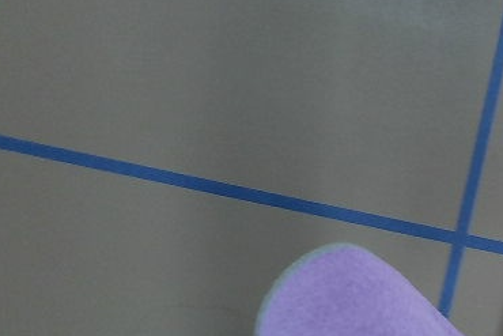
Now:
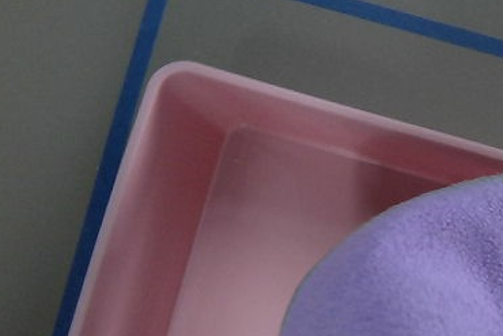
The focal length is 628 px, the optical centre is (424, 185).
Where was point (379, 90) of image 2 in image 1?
out of view
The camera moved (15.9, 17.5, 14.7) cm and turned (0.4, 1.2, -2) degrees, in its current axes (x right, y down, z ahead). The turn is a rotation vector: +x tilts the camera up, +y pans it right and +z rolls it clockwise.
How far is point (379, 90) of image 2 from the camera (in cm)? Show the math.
In image 1: out of view, so can't triangulate
Depth ≈ 35.9 cm
